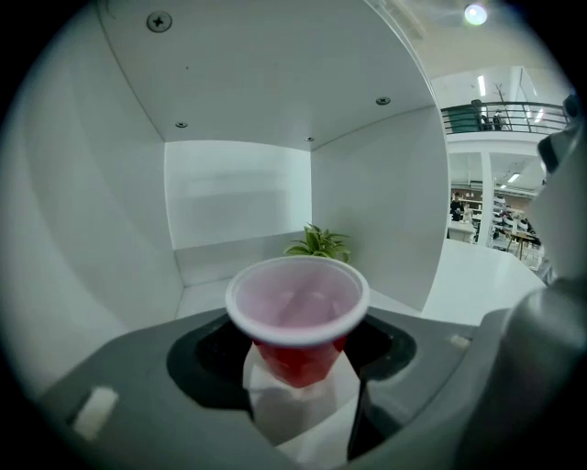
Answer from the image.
range the spot at pixel x=349, y=199 to the small green plant at x=318, y=243:
84 millimetres
the small green plant at x=318, y=243 camera distance:
178 millimetres
the spot at pixel x=365, y=212 camera depth:
176 millimetres
the spot at pixel x=258, y=205 distance to camera:
303 millimetres
the spot at pixel x=349, y=199 camera distance:
195 millimetres
camera range to the spot at pixel x=367, y=260:
184 millimetres
camera range gap the spot at pixel x=218, y=163 over the spot at pixel x=221, y=265:
37 millimetres
direct distance the spot at pixel x=221, y=265–the spot at pixel x=400, y=207:
264 millimetres
